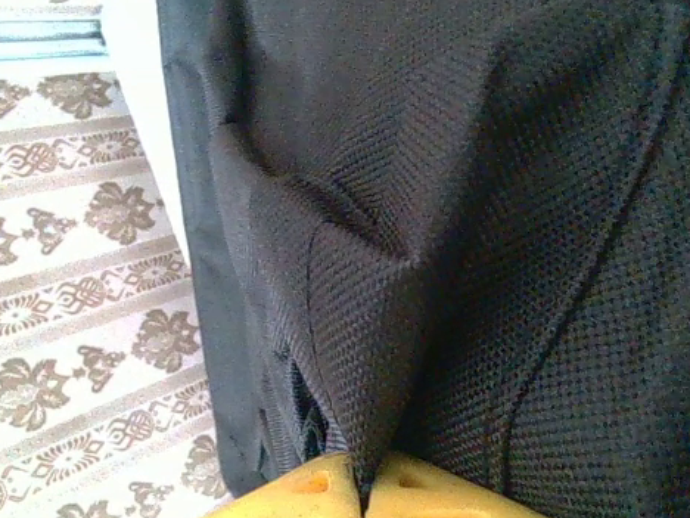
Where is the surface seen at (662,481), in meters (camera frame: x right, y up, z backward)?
(0.035, -0.025, -0.062)

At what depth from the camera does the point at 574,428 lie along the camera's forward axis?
0.227ft

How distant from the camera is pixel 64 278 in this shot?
1.832 ft

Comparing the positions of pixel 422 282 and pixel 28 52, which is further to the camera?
pixel 28 52

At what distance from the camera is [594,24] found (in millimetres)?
72

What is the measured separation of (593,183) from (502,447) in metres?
0.036

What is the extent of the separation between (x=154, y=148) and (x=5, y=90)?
0.560 feet

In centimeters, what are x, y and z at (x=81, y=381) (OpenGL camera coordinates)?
(-25.0, -11.6, -54.7)

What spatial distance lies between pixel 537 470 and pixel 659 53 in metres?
0.053

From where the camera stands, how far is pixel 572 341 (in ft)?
0.235

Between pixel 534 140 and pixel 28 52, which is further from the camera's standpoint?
pixel 28 52

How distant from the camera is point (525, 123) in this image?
0.249 feet

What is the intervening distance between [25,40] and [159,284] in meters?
0.270

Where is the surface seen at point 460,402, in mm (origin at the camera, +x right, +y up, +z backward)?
(16, -20, -81)

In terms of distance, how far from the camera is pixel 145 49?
0.494 metres

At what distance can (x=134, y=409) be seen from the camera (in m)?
0.569

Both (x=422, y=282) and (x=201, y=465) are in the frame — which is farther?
(x=201, y=465)

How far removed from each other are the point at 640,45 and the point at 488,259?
0.032 metres

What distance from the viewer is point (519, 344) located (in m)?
0.076

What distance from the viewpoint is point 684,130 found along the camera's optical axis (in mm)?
67
